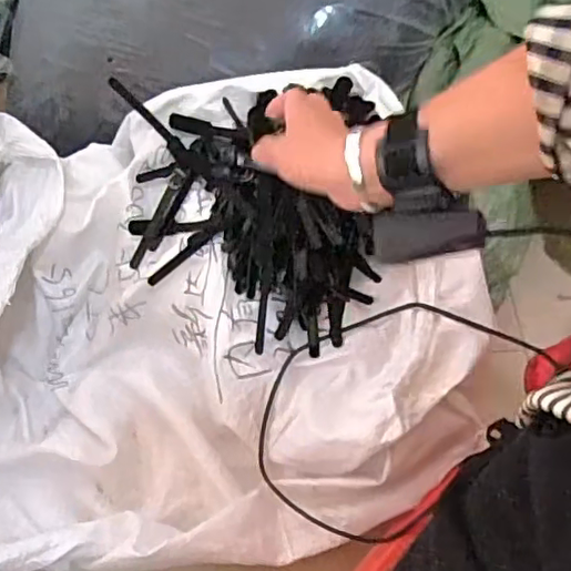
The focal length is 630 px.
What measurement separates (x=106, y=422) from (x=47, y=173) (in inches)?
11.33

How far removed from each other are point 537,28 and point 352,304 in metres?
0.331

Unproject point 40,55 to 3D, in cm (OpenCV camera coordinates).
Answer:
(-32.4, -30.1, 81.1)

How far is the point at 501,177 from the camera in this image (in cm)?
40.8

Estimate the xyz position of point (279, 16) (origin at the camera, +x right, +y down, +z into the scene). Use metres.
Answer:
(-0.011, -0.323, 0.786)

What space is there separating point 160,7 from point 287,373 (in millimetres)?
482

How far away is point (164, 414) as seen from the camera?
715mm

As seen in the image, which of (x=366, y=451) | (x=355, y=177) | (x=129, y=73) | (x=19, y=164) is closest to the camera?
(x=355, y=177)

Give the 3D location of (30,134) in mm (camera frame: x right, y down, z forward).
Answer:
(-296, -174, 708)

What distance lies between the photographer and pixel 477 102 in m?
0.393

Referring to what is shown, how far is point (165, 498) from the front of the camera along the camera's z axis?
0.661 m

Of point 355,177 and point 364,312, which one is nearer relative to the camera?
point 355,177

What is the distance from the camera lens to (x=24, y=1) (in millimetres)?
845

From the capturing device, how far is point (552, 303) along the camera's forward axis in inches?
32.36

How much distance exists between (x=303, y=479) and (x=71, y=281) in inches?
13.45

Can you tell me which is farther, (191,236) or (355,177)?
(191,236)

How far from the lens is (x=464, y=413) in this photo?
24.74 inches

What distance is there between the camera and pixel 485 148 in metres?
0.398

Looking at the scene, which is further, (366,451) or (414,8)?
(414,8)

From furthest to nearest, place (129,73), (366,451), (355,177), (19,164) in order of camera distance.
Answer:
(129,73), (19,164), (366,451), (355,177)

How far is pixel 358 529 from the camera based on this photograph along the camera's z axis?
61.5 cm

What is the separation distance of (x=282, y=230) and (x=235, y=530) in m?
0.302

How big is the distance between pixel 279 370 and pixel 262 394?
0.099ft
